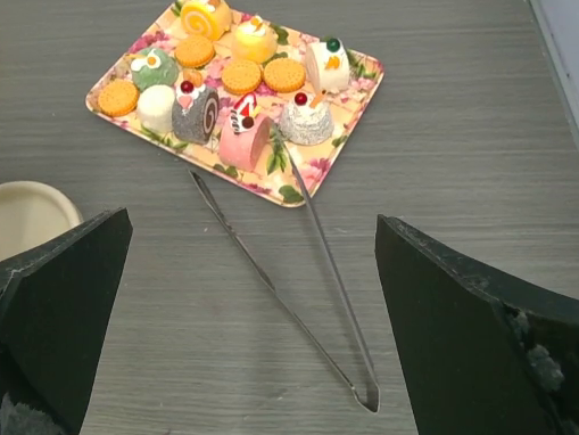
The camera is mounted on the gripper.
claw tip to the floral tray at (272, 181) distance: 12.1 inches
